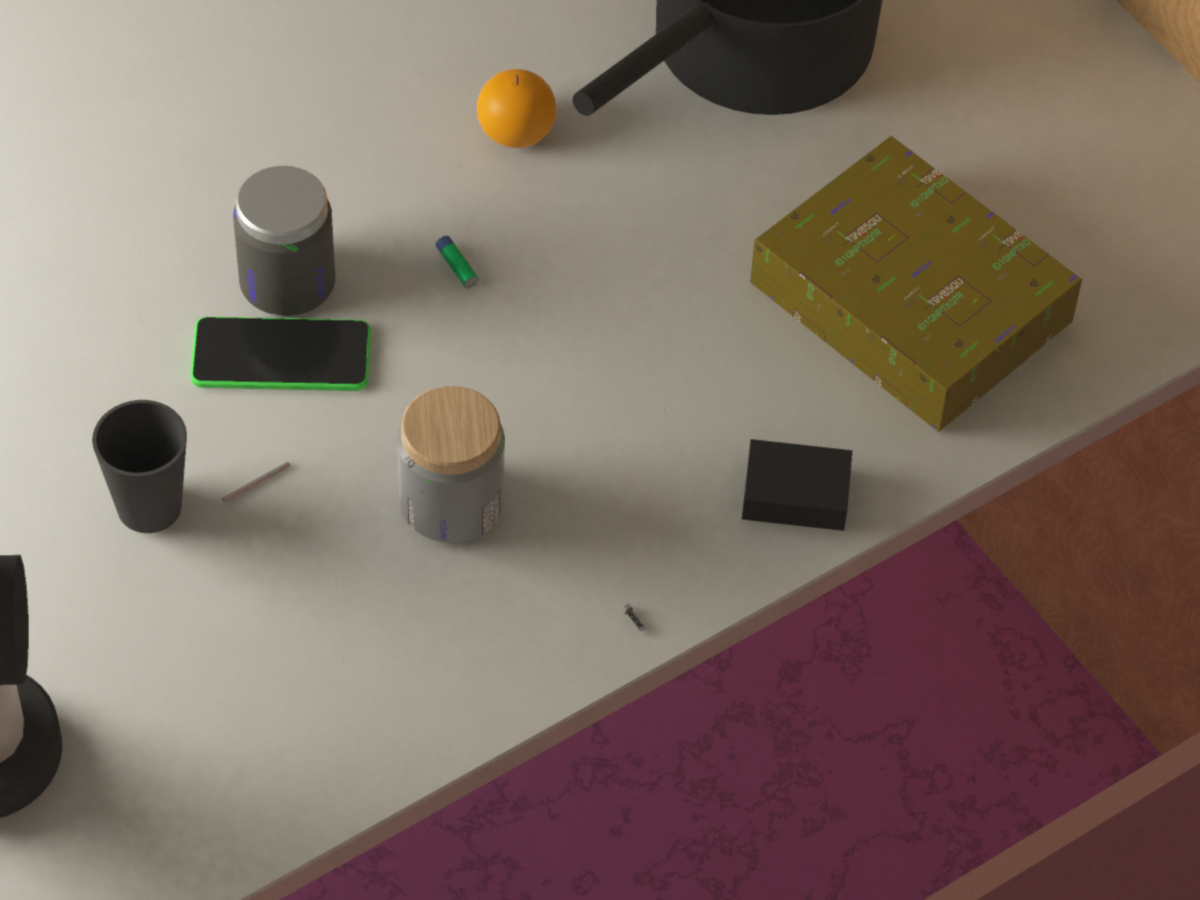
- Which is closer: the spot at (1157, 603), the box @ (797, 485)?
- The box @ (797, 485)
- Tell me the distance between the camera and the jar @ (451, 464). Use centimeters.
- 254 cm
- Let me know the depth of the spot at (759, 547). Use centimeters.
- 263 cm
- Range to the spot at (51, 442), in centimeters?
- 267 cm
